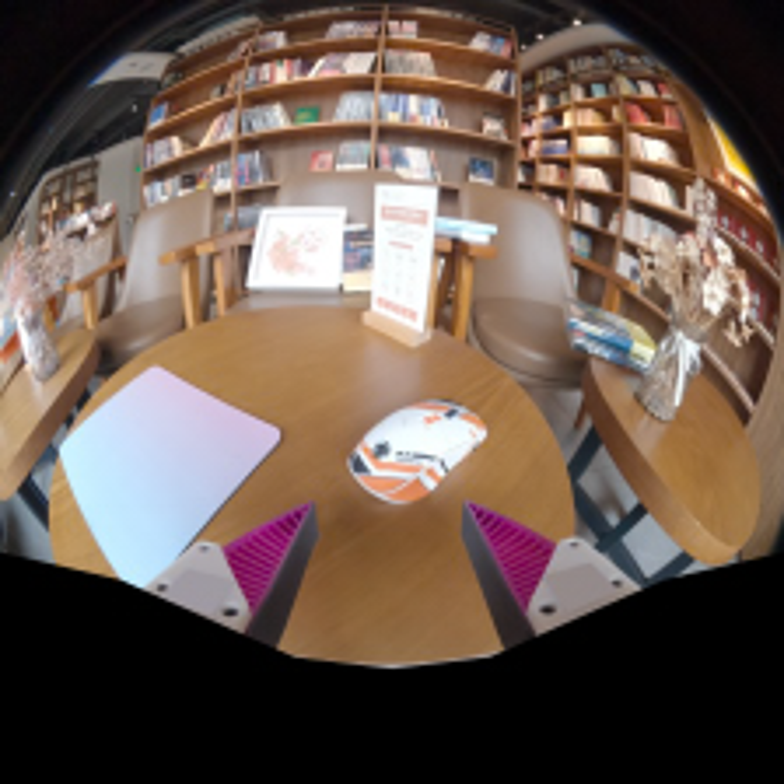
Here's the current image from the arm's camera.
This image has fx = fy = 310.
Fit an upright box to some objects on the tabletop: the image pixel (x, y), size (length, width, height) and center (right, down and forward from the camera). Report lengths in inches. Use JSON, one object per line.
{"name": "white orange computer mouse", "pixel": [407, 453], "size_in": [4.5, 2.3, 1.5], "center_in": [1.0, 1.8, 9.5]}

